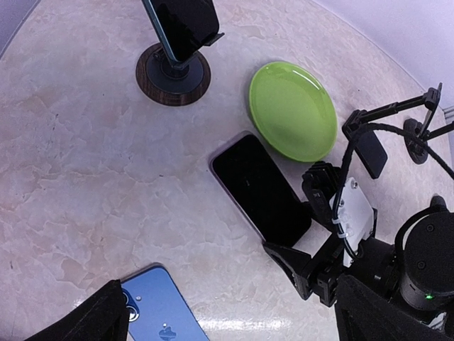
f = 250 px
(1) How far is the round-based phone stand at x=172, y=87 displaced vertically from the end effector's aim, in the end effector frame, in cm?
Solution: Up: 5.3cm.
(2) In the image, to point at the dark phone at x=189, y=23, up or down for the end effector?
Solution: Up.
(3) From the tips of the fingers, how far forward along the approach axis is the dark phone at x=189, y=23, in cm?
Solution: Around 18.0cm.
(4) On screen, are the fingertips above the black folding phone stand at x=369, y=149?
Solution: No.
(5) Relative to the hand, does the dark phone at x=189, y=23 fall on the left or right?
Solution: Left.
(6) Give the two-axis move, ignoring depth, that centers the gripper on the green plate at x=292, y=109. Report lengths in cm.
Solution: Right: 9.2cm / up: 1.5cm.
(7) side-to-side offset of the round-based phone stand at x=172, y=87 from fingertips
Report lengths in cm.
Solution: Left: 6.4cm.
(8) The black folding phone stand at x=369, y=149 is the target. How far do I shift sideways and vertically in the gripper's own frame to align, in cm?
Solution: Right: 25.1cm / down: 5.2cm.
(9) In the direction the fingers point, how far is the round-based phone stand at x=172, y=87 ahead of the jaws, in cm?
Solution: Around 22.9cm.
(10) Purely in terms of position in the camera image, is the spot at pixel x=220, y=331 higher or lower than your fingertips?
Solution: Lower.
